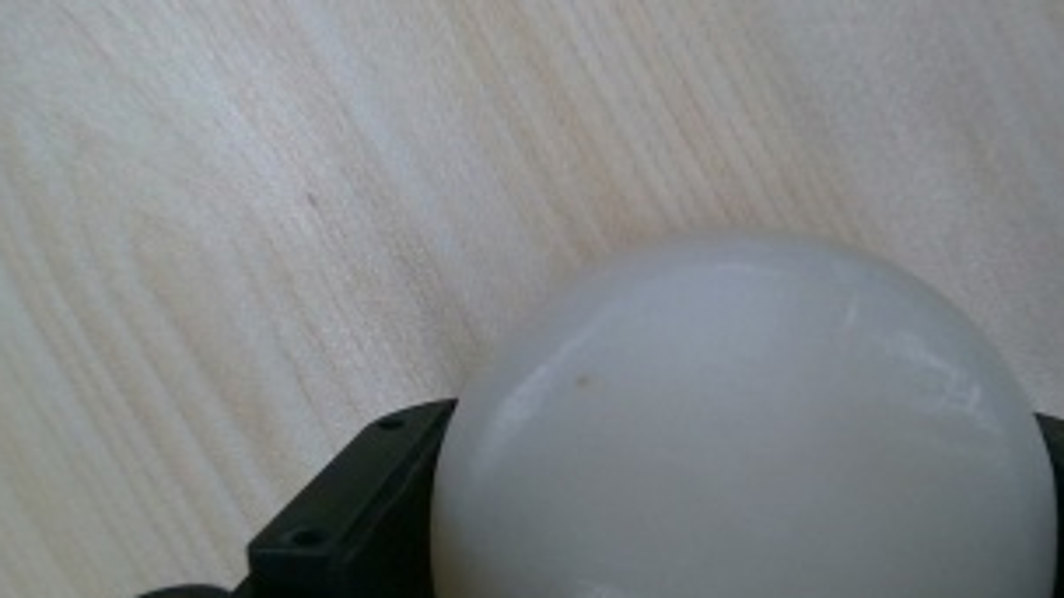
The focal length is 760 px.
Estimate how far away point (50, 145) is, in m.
0.11
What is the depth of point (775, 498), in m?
0.07
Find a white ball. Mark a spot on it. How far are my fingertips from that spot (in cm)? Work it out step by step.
Where the fingertips would meet: at (706, 435), depth ~ 11.2 cm
White ball: at (743, 529), depth ~ 7.1 cm
Forward = object depth - fingertip depth = 7.1 - 11.2 = -4.1 cm
Right of the fingertips ~ 0.0 cm
Down from the fingertips ~ 0.6 cm
Straight-line distance = sqrt(forward**2 + right**2 + down**2) = sqrt((-4.1)**2 + 0.0**2 + 0.6**2) = 4.1 cm
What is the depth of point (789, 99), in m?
0.11
